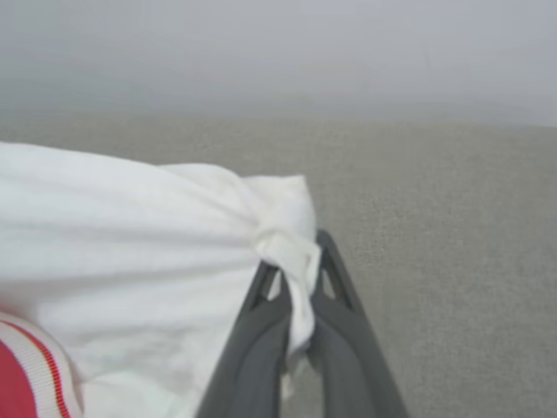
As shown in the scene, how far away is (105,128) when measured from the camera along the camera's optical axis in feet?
1.307

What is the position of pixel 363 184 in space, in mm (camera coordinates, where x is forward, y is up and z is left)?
(336, 20, -66)

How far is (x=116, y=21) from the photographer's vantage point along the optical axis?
49.4 cm

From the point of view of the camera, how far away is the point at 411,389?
24.1 centimetres

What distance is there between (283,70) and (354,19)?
10.2 centimetres

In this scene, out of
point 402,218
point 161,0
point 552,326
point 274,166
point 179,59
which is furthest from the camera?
point 179,59

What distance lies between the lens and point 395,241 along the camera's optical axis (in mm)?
300

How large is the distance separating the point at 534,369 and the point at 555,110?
1.341 ft

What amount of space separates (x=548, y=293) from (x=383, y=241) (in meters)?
0.111

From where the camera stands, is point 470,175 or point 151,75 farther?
point 151,75

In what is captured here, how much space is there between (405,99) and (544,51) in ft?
0.520

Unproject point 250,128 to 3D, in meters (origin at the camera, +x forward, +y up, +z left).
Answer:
(0.385, 0.071, 0.024)

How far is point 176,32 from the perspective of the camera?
1.633 feet

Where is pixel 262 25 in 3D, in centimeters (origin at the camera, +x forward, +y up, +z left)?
(48.3, 20.2, 1.8)

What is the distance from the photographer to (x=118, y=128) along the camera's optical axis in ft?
1.305

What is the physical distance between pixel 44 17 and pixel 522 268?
54.2cm

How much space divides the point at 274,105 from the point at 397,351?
0.386 m

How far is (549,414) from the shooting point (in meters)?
0.230

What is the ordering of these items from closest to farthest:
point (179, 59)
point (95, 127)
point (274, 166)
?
point (274, 166) < point (95, 127) < point (179, 59)

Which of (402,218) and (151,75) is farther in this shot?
(151,75)

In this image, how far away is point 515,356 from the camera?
25.0 cm

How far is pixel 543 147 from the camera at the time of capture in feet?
1.183

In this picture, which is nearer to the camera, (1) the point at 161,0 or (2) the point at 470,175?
(2) the point at 470,175
